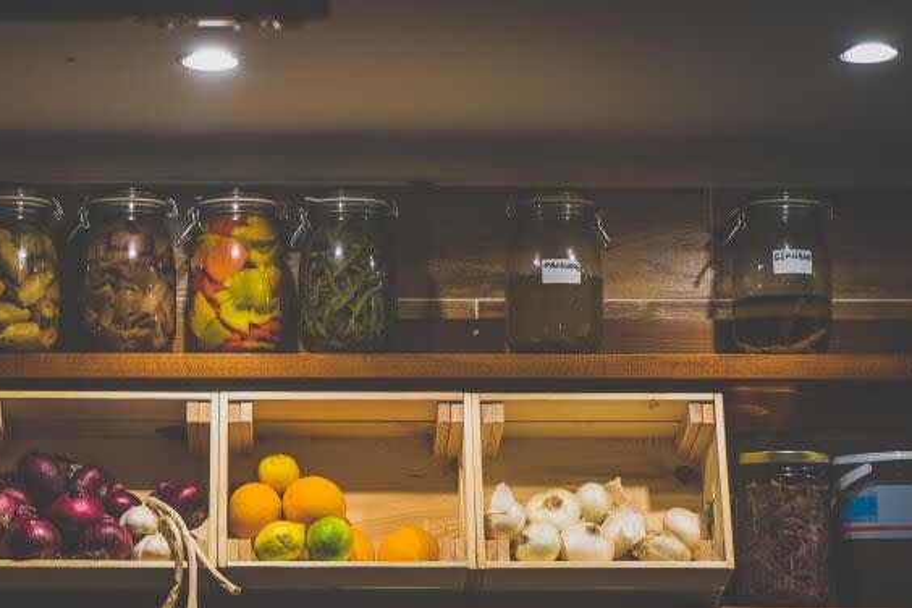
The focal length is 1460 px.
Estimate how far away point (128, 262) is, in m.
2.719
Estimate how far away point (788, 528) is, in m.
2.691
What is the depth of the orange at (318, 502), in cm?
270.9
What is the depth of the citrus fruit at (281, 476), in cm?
278.3
